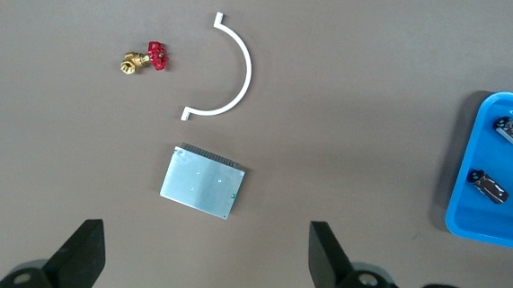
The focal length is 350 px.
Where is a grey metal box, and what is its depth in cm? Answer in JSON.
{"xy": [202, 182], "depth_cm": 62.3}
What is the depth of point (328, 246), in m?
0.127
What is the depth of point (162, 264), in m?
0.695
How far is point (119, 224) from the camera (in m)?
0.689
